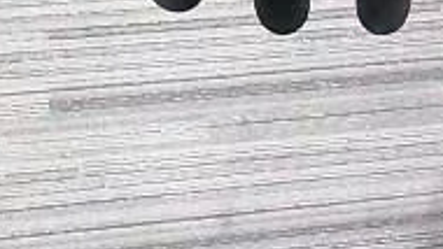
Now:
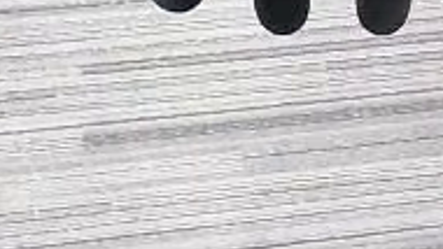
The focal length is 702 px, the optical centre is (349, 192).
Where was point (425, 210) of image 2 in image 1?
[390, 180]
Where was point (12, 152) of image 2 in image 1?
out of view
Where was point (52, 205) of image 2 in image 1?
[17, 170]
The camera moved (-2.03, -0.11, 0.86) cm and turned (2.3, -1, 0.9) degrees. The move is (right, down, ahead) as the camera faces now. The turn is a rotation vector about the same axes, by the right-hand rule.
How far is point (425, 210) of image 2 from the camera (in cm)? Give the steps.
In image 1: (390, 180)
Lens distortion: small
Without the rotation = (390, 180) rotated by (-2.3, 1, -0.9) degrees = (402, 207)
Shift in x = 402 − 425 = -23 px
Pixels from centre = 402 − 349 = 53 px
Depth = (focal length × move right − pixels from centre × move ahead) / shift = (702 × (-2.03) − 53 × 0.86) / (-23) = (-1425.06 − 45.58) / (-23) = -1470.64 / (-23) = 63.9 cm
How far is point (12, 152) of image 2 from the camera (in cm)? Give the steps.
In image 1: out of view, so can't triangulate
Depth ≈ 62.5 cm
